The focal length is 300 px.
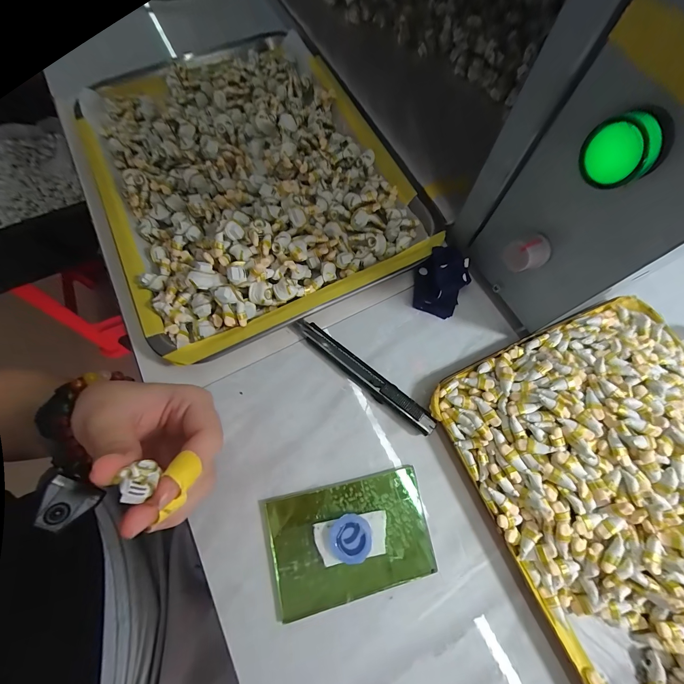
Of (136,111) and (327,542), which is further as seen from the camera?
(136,111)

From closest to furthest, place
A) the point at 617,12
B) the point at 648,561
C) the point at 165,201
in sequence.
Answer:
the point at 617,12, the point at 648,561, the point at 165,201

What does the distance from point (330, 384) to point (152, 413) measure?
11.9 cm

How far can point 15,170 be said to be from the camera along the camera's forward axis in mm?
614

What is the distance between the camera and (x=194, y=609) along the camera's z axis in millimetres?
299

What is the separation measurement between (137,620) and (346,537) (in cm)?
24.9

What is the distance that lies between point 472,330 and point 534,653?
21.0 centimetres

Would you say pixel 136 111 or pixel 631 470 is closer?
pixel 631 470

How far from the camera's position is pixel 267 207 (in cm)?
25.4

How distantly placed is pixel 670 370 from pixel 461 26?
0.396 m

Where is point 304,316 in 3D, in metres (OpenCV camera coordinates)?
(-0.030, -0.020, 0.239)

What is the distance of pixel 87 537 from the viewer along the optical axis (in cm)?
29.3

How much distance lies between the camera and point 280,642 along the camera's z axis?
183 mm

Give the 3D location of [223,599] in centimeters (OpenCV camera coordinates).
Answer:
(-7.6, 16.4, 19.2)

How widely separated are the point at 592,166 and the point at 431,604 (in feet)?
0.852

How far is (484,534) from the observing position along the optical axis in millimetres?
204

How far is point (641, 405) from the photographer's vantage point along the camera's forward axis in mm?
195

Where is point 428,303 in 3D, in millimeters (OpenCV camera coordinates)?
(72, -32, 253)

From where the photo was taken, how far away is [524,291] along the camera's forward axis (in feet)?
0.776

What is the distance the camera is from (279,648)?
182 mm

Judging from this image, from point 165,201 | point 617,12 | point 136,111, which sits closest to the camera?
point 617,12

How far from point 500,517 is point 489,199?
0.216 m

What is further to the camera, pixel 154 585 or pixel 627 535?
pixel 154 585
